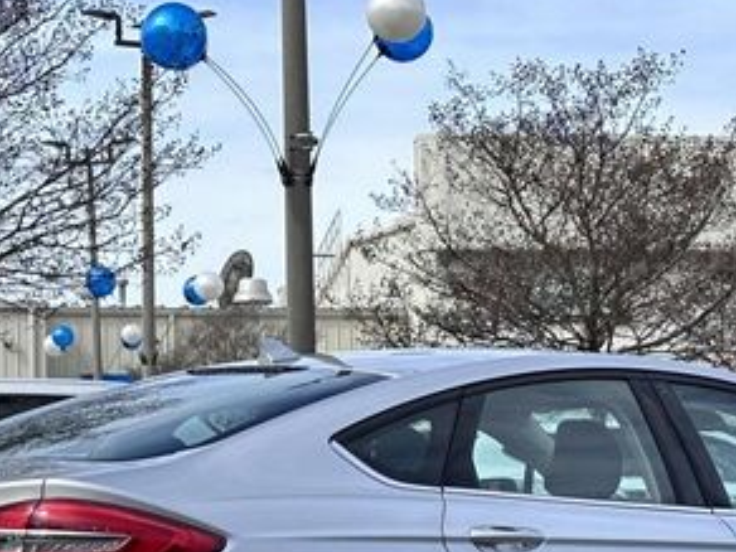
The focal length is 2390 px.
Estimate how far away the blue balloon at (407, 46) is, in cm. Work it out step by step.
Opposite edges: (379, 54), (434, 34)
True size ≈ 36.1 cm
Apparent size = √((434 - 379)² + (54 - 34)²) = 59 px
Distance = focal length × true size / apparent size = 2390 × 36.1 / 59 = 1462.4 cm
